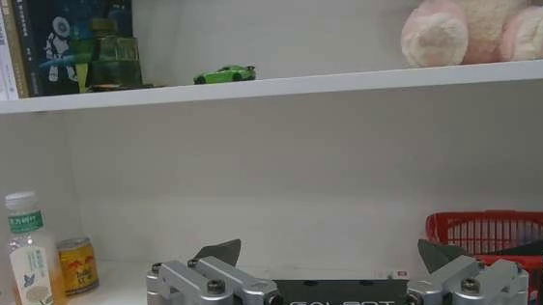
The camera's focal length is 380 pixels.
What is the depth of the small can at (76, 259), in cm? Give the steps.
True span ~ 9.6 cm
Edge pixels: (73, 239), (83, 292)
Span in the image = sqrt((83 - 73)**2 + (292 - 239)**2) = 54 px
Distance = focal length * true span / span in the image = 380 * 9.6 / 54 = 67.6 cm
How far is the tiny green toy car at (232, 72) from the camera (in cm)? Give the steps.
True span ~ 7.7 cm
Edge pixels: (198, 76), (254, 71)
Span in the image = sqrt((254 - 198)**2 + (76 - 71)**2) = 56 px
Distance = focal length * true span / span in the image = 380 * 7.7 / 56 = 52.2 cm
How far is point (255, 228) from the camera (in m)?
0.728
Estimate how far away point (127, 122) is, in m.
0.748
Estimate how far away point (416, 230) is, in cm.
66.1
